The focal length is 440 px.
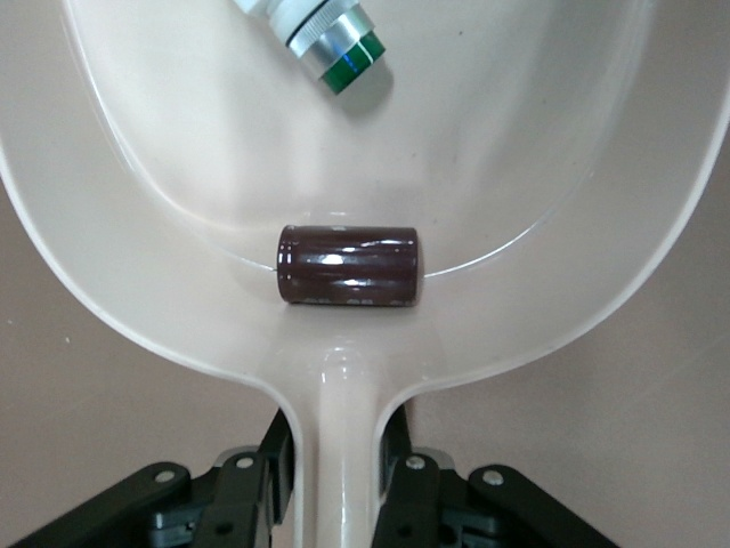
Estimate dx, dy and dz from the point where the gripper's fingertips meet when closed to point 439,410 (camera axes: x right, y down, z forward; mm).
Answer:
(43, -1, 40)

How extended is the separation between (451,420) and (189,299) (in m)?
0.127

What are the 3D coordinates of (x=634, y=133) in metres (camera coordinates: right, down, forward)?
(0.088, -0.048, 0.145)

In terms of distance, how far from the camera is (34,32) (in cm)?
14.2

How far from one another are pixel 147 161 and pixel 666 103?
18.1 centimetres

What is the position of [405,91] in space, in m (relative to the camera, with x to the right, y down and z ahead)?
(0.014, -0.069, 0.162)

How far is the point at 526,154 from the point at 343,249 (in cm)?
7.7

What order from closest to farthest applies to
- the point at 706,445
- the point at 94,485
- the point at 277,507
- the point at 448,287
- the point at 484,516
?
1. the point at 484,516
2. the point at 277,507
3. the point at 448,287
4. the point at 706,445
5. the point at 94,485

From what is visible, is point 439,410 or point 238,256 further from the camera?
point 439,410

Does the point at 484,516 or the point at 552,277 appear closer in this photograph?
the point at 484,516

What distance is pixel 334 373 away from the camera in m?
0.144

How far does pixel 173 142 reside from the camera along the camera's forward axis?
168mm

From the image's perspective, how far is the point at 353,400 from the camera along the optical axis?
139 millimetres

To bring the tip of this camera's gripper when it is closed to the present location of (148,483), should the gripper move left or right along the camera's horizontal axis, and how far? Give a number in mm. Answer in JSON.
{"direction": "left", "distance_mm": 43}

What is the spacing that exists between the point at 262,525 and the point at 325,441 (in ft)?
0.133

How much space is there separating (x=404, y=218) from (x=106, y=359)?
16.0cm

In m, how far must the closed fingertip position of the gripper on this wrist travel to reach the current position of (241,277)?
0.074

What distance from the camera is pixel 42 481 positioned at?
0.238m

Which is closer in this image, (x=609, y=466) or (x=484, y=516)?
(x=484, y=516)

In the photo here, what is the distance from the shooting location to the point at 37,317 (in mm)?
211

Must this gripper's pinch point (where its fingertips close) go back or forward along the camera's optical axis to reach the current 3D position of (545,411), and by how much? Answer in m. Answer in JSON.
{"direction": "forward", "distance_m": 0.035}

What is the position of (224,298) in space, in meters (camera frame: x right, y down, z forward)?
(-0.053, 0.007, 0.161)

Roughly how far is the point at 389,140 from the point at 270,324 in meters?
0.081

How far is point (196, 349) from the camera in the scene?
0.446ft

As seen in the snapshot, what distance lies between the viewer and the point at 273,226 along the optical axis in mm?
178

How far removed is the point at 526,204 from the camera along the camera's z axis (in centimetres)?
16.7

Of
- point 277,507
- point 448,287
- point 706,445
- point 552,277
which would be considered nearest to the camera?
point 277,507
